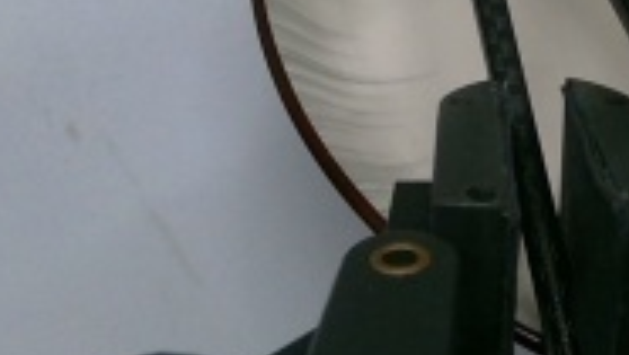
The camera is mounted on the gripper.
**Question:** Roughly how much farther back than pixel (461, 116) is pixel (360, 8), in meters? Answer in JSON.
**Answer:** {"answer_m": 0.052}

**Question:** Is pixel (15, 184) set back farther from the camera than pixel (302, 72)? Answer in JSON.
**Answer:** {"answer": true}

**Question:** How far from the camera would you say pixel (441, 89) is, in meters? Answer in JSON.
**Answer:** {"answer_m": 0.137}

